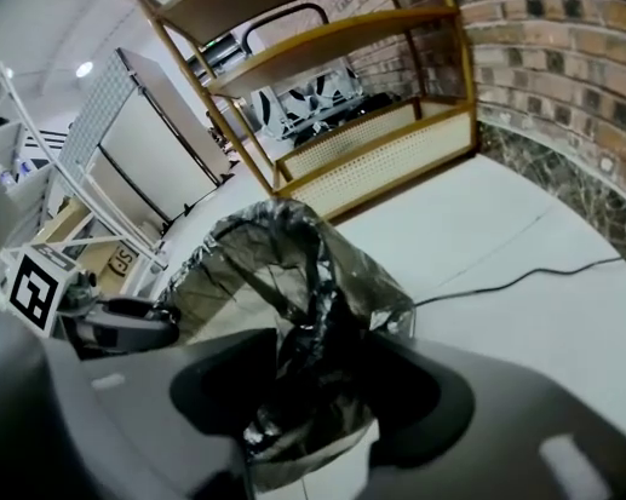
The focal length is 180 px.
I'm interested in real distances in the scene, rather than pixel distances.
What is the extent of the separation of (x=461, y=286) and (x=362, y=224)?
0.956 feet

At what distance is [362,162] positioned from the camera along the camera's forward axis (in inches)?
16.42

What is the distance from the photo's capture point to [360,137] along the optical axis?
619mm

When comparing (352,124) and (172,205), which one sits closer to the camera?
(352,124)

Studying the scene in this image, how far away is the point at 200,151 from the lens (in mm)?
1570

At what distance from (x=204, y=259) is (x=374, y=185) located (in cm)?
43.7

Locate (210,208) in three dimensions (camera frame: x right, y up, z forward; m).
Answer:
(-0.855, 0.338, 1.393)

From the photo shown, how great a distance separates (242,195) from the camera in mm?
1172

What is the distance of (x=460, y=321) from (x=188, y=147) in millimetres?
2145

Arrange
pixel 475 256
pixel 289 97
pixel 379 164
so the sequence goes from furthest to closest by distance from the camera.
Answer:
pixel 289 97, pixel 379 164, pixel 475 256

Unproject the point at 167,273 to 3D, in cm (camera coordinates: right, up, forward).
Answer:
(-92.9, -15.1, 99.9)

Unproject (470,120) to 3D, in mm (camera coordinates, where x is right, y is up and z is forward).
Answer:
(456, 376, 358)

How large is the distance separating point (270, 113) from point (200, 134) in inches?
52.54

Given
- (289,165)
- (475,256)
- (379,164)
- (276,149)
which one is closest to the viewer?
(475,256)

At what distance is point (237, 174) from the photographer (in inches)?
67.82

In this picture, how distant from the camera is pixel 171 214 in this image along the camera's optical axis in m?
1.865

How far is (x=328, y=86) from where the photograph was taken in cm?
91.6

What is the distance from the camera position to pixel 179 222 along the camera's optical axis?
68.77 inches

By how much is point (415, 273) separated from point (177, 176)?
2.164 metres

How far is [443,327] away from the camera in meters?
0.260

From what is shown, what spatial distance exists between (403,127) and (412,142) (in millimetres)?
48

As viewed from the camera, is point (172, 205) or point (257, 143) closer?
point (257, 143)

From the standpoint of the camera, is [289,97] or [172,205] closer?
[289,97]
